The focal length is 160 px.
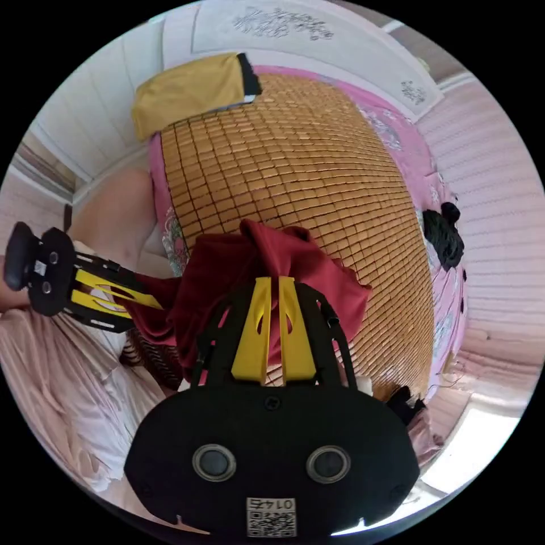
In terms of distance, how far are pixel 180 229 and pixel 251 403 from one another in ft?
1.101

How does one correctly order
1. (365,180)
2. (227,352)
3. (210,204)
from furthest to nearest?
(365,180) > (210,204) > (227,352)

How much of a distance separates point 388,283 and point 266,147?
530 millimetres

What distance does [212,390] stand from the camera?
47 mm

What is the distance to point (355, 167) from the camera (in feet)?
1.320

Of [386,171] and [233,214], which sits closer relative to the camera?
[233,214]

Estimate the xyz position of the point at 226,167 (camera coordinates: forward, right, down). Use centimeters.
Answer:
(30.7, -10.7, -25.4)

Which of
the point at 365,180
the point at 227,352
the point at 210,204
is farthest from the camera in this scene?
the point at 365,180

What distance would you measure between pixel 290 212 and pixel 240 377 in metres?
0.346

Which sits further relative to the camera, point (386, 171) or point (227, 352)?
point (386, 171)

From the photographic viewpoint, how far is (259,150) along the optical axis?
0.326 meters

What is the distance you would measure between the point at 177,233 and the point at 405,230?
28.47 inches

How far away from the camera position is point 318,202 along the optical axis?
14.27 inches

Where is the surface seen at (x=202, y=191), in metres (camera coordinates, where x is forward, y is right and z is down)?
(0.294, -0.151, -0.186)

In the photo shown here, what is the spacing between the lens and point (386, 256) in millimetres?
423

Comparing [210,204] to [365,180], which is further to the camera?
[365,180]

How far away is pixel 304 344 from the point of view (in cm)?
7.1

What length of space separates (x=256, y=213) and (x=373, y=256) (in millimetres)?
345

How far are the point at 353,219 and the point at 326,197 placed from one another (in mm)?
100

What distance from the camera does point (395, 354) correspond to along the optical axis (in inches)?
17.16

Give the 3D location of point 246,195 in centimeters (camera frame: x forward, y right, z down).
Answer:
(31.6, -5.8, -18.1)

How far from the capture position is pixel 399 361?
44.4 cm

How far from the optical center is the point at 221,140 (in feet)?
0.993
